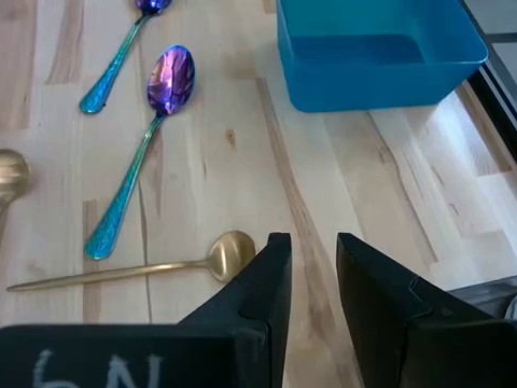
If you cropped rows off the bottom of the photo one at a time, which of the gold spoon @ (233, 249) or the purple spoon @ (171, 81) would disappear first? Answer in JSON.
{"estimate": "the gold spoon"}
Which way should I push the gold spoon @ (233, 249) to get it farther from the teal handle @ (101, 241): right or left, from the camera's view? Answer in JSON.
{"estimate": "right"}
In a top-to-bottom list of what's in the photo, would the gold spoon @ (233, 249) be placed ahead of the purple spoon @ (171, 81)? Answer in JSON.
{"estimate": "no"}
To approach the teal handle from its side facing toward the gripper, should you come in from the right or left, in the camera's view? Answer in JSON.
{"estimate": "right"}
